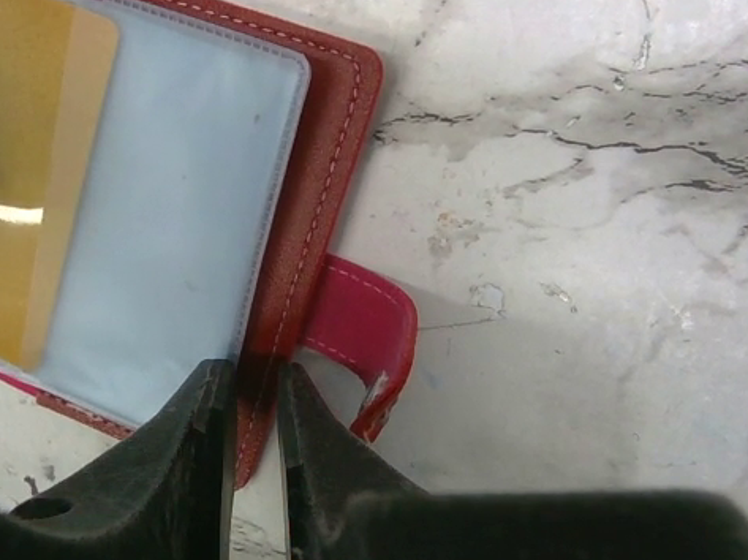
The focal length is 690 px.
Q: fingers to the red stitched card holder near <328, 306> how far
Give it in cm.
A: 2.2cm
